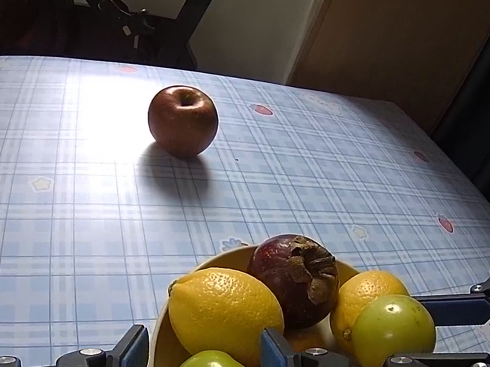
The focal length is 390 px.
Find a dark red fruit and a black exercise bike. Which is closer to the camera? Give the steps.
Dark red fruit: at (298, 270), depth ≈ 22.1 cm
Black exercise bike: at (33, 13), depth ≈ 95.5 cm
Depths: 22.1 < 95.5
Closer to the camera: dark red fruit
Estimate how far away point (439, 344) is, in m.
0.28
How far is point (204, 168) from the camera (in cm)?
36.0
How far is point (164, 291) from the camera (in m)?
0.26
